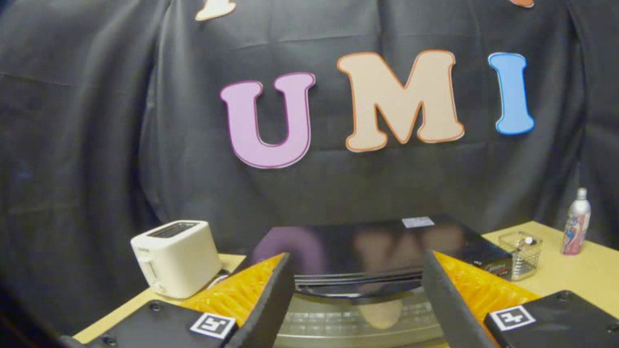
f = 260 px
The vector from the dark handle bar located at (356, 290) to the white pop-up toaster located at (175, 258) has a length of 40.8 centimetres.
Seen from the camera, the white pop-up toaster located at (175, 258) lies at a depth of 47.5 centimetres.
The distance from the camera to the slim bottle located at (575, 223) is 36.1 centimetres.
